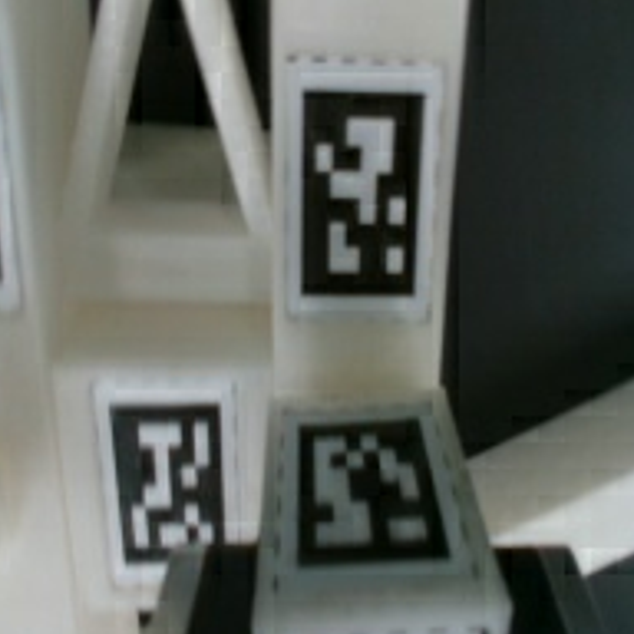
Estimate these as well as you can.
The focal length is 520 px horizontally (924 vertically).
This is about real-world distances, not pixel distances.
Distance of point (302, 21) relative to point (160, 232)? Somewhere around 3.6 centimetres.
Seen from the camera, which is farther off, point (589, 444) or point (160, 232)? Point (589, 444), I'd say.
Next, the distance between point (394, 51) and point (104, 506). About 7.1 centimetres, straight-line.
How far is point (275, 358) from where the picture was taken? It's about 9.3 centimetres away.
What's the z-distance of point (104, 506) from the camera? 10.0 centimetres or so.
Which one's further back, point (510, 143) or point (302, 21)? Point (510, 143) is further.
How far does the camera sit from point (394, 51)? The depth is 8.0 centimetres.
